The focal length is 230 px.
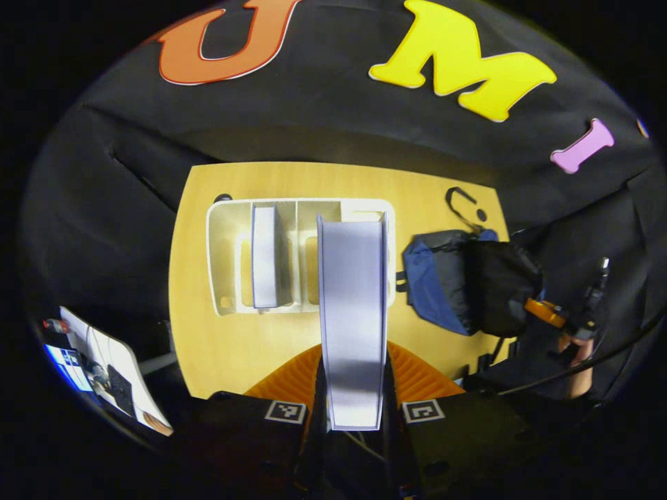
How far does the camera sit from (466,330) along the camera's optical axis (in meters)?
0.55

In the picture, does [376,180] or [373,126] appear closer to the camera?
[373,126]

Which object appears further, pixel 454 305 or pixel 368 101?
pixel 454 305

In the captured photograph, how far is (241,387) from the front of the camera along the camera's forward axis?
1.435 feet

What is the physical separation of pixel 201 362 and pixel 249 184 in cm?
55.1

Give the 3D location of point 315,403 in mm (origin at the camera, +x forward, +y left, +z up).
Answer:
(71, 9, -71)

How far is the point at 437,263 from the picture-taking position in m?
0.58

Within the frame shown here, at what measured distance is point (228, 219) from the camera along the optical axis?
407 millimetres

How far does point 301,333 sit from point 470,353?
0.54 metres

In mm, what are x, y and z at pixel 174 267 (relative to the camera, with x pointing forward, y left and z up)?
(482, 427, -49)

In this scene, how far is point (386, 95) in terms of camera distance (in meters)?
0.33

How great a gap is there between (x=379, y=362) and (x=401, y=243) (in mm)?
515

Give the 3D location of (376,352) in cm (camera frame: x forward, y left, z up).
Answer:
(10.8, -2.2, -6.4)

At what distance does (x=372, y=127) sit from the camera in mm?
427

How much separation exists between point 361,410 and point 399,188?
636 mm

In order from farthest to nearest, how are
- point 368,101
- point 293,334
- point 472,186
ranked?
point 472,186 → point 293,334 → point 368,101

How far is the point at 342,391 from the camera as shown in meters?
0.11

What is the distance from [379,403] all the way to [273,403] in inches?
3.19

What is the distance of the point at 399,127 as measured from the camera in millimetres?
419

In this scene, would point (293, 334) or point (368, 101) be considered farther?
point (293, 334)

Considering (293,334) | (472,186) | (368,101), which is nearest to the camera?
(368,101)

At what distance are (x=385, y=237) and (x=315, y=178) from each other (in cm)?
52.8

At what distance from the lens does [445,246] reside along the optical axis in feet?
1.89
